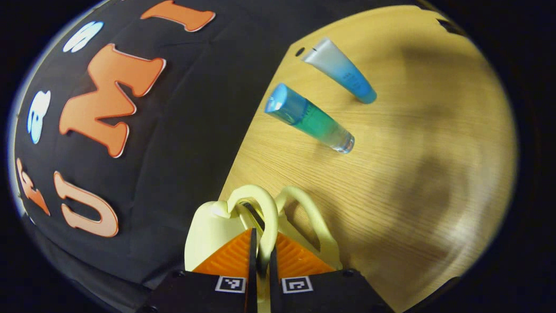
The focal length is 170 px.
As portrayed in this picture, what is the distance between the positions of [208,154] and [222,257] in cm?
58.6

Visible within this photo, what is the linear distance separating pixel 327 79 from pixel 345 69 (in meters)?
0.194

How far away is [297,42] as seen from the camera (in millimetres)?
628

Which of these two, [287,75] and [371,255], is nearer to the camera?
[371,255]

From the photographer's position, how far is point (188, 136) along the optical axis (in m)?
0.559

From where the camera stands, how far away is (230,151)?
0.667m

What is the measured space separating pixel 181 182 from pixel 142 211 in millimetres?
236

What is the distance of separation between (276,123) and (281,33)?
23.16 inches

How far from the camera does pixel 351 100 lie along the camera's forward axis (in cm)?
27.9

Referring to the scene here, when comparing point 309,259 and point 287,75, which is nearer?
point 309,259

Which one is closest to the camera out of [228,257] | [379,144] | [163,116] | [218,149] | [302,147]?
[228,257]

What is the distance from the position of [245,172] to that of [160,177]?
333mm

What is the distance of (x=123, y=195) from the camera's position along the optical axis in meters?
0.430

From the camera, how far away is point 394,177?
0.579ft

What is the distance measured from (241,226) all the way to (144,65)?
2.173 ft

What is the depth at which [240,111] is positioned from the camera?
643 mm

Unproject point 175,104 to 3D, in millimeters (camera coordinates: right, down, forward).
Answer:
(-363, -214, 505)

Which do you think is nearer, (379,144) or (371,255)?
(371,255)

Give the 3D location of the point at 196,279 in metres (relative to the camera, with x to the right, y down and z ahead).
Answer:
(-0.039, 0.071, 0.056)

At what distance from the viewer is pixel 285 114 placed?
17.3 centimetres

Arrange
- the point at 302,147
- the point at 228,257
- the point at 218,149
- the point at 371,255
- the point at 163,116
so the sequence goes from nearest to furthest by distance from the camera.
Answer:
1. the point at 228,257
2. the point at 371,255
3. the point at 302,147
4. the point at 163,116
5. the point at 218,149

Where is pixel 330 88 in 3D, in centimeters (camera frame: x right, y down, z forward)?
(11.9, -17.1, 34.1)

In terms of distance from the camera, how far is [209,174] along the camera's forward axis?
0.635 metres
